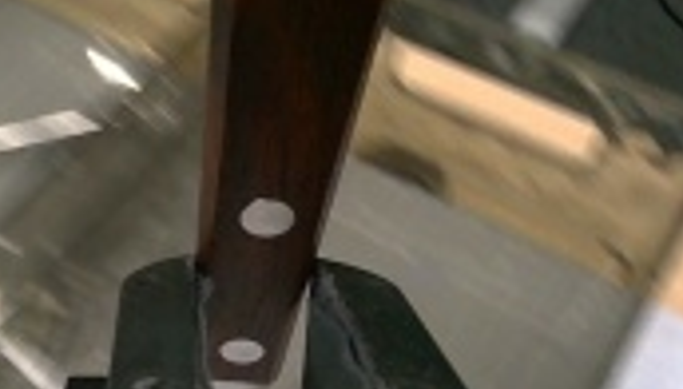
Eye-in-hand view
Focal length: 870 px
For the spot at pixel <275, 240> versus the spot at pixel <33, 275>, the deeper object is the spot at pixel <33, 275>.
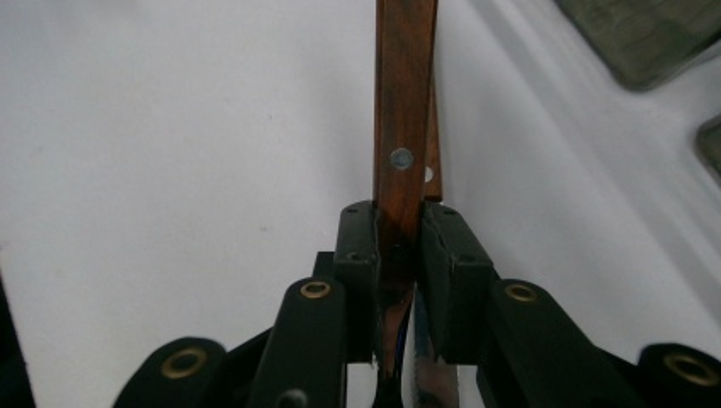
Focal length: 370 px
For the spot at pixel <264, 94> versus the spot at pixel <621, 351>, the deeper object is the spot at pixel <264, 94>.
